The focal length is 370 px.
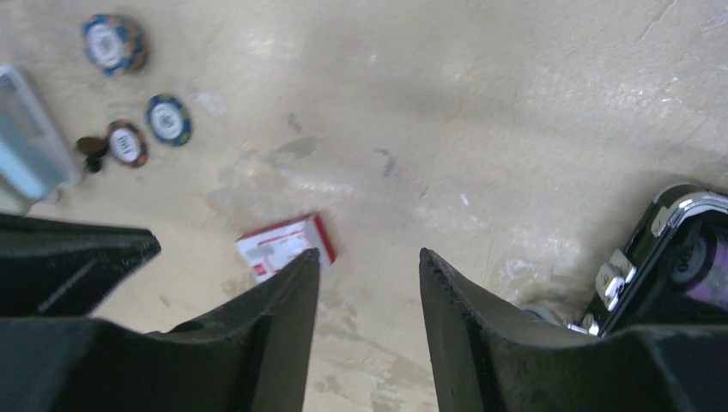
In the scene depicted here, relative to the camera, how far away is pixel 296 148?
0.859 feet

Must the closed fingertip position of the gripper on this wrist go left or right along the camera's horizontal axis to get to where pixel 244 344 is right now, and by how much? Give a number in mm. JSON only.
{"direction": "left", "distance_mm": 20}

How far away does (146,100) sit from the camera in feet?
0.928

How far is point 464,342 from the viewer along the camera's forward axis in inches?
3.05

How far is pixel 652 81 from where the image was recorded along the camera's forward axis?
0.190 meters

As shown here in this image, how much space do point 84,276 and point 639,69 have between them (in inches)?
11.86

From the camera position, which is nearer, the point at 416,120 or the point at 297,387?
the point at 297,387

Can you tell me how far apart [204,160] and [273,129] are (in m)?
0.068

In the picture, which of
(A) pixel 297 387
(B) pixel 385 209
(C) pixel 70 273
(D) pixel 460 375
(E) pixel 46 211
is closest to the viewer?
(D) pixel 460 375

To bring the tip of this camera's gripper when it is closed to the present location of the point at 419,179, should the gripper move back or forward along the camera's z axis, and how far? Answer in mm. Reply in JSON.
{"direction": "forward", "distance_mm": 97}

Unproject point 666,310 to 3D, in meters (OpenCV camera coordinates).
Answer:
(0.156, 0.052, 0.195)

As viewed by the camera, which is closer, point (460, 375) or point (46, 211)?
point (460, 375)

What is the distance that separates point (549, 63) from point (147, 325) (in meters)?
0.430

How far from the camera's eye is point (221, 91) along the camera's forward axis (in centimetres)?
26.2

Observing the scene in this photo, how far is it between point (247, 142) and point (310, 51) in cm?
8.1

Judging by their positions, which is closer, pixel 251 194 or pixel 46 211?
pixel 251 194

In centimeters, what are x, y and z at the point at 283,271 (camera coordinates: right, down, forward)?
(-2.7, 1.9, 11.4)

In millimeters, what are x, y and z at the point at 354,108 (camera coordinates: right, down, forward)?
(-10, -66, 239)

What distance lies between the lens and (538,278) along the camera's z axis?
0.246m

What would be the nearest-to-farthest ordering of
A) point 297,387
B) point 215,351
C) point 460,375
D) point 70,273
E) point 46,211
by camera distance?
point 215,351 < point 460,375 < point 297,387 < point 70,273 < point 46,211

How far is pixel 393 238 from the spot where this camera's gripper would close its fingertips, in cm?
11.9

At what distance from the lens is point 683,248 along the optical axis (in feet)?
0.586

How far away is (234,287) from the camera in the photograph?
32.9cm

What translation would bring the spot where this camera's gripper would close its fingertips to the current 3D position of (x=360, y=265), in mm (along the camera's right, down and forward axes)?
(-6, 15, 134)

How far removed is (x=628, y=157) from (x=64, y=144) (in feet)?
1.406

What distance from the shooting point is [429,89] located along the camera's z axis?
223 mm

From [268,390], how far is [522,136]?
0.196 metres
